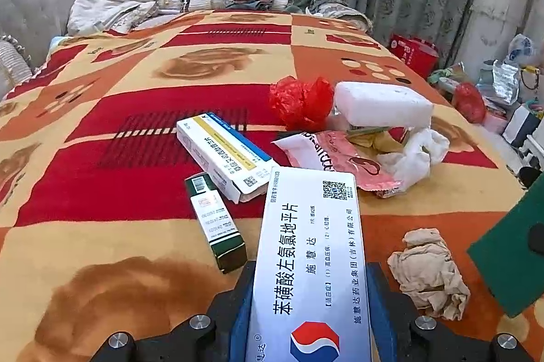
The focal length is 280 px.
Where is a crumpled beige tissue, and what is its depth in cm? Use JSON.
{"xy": [431, 273], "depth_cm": 16.3}
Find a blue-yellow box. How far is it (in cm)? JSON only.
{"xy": [224, 155], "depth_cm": 23.0}
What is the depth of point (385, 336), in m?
0.079
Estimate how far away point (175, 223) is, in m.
0.196
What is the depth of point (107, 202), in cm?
19.6
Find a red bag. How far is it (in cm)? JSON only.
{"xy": [302, 95], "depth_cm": 26.3}
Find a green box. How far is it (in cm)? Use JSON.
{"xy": [217, 224], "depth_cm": 17.5}
